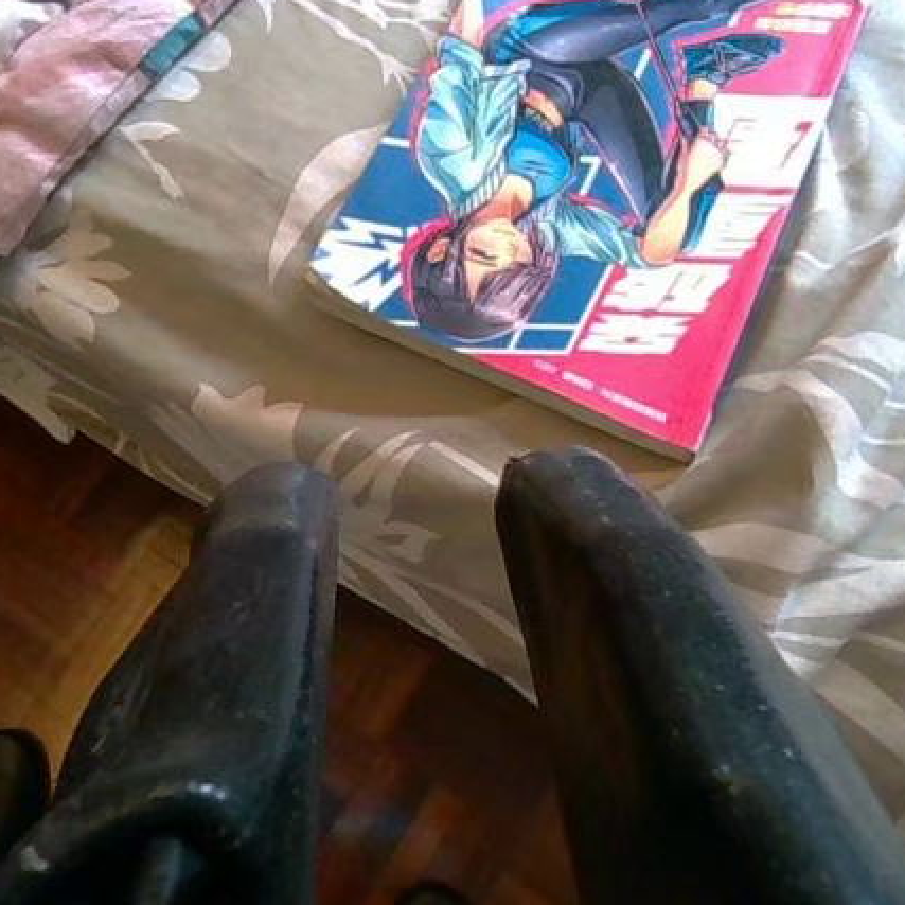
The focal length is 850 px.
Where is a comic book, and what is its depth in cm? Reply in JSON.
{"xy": [560, 223], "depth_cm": 30.7}
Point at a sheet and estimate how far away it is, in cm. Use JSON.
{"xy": [876, 490], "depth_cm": 28.9}
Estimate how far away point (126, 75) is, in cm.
32.6
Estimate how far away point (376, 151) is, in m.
0.31
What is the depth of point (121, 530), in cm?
74.6
